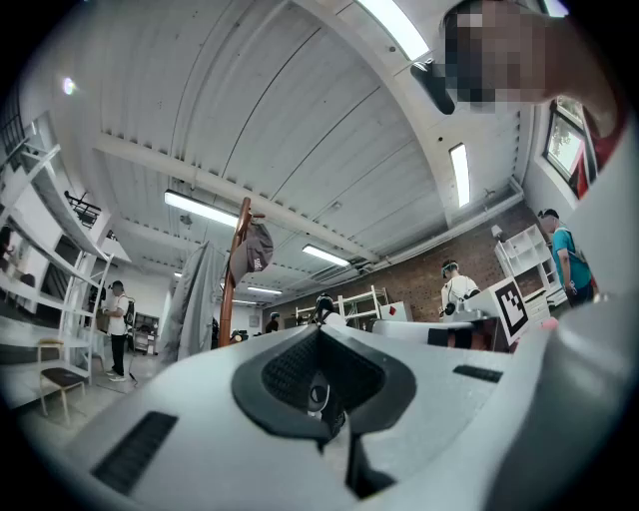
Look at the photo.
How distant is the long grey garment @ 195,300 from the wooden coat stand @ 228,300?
The actual distance between the wooden coat stand @ 228,300 and the long grey garment @ 195,300 is close to 0.10 m.

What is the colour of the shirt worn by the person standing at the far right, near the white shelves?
The shirt is teal blue.

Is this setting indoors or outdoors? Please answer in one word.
Indoors

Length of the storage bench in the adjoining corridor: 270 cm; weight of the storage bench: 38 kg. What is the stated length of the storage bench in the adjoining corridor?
270 cm

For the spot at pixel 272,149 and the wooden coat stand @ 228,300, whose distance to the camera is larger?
Of the spot at pixel 272,149 and the wooden coat stand @ 228,300, the more distant from the viewpoint is the spot at pixel 272,149.

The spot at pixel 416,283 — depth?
The range from the camera to the spot at pixel 416,283 is 3.06 m.

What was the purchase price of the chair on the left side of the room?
The price of the chair cannot be determined from the photo.

